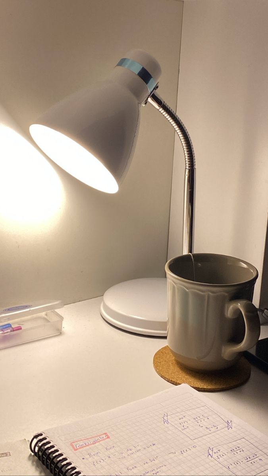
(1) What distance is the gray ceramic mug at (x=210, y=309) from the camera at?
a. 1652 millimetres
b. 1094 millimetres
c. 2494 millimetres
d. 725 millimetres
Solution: d
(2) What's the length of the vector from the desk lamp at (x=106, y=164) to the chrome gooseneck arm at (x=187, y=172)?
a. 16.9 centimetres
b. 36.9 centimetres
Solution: a
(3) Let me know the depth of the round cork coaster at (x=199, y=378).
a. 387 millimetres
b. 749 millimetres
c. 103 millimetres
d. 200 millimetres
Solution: b
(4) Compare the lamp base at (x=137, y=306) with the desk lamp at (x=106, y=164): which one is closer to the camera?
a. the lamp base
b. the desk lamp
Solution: b
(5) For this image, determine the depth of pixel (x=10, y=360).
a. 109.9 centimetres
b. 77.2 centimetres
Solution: b
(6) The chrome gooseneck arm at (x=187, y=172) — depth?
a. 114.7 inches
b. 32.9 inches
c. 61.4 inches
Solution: b
